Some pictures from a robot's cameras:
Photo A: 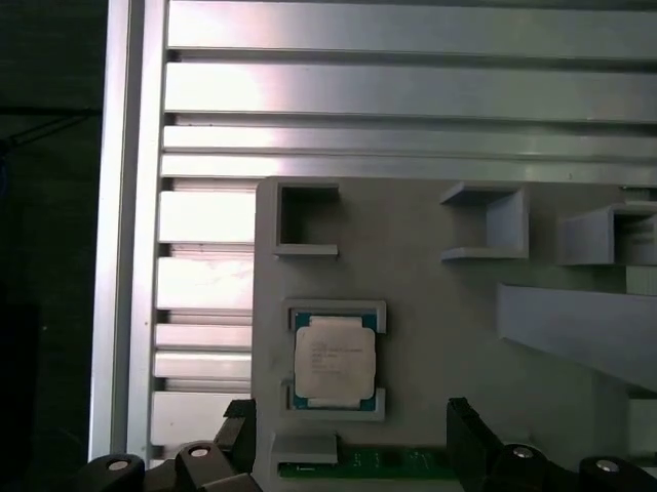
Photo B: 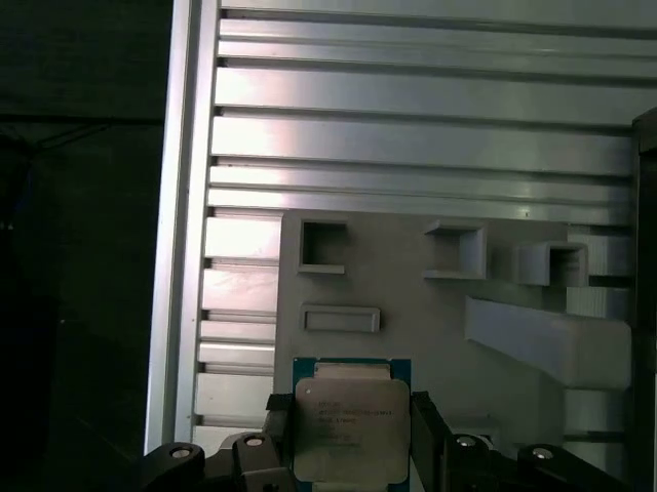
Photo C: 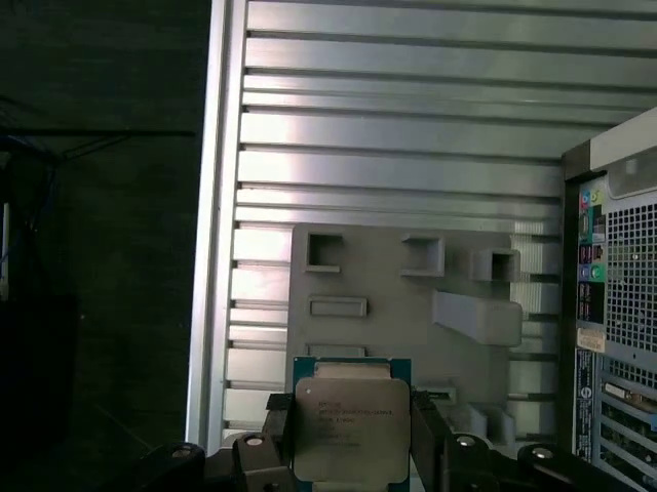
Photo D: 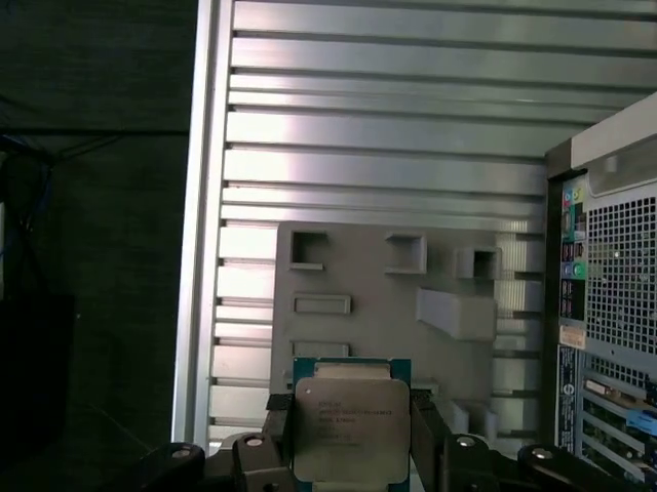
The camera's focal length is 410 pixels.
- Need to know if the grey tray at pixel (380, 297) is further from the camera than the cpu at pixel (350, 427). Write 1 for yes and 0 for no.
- 1
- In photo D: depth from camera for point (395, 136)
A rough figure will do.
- It's roughly 42cm from the lens.
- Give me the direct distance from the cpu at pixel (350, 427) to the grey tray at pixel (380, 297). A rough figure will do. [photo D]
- It's about 26cm.
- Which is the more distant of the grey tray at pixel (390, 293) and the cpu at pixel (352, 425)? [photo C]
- The grey tray sits farther back.
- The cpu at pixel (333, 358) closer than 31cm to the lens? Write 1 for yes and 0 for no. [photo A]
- 1
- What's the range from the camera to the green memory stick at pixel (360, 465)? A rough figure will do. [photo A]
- The green memory stick at pixel (360, 465) sits about 21cm away.
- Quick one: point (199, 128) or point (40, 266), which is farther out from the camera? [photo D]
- My answer is point (40, 266).
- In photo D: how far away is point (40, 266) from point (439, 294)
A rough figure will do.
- 132cm or so.
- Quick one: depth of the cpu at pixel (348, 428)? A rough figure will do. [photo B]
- Approximately 15cm.
